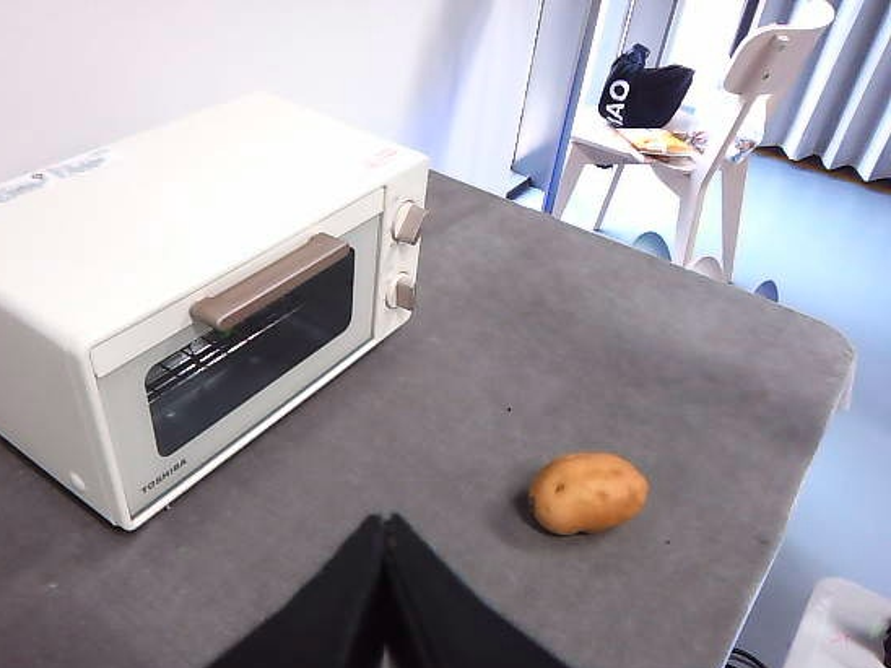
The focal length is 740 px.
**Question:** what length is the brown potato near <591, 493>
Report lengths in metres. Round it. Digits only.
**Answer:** 0.10

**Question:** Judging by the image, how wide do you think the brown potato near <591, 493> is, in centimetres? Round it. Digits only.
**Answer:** 6

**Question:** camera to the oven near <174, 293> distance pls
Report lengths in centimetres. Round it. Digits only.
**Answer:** 47

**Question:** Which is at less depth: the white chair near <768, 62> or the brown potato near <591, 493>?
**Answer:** brown potato

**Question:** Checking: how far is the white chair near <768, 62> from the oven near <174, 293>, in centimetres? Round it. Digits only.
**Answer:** 165

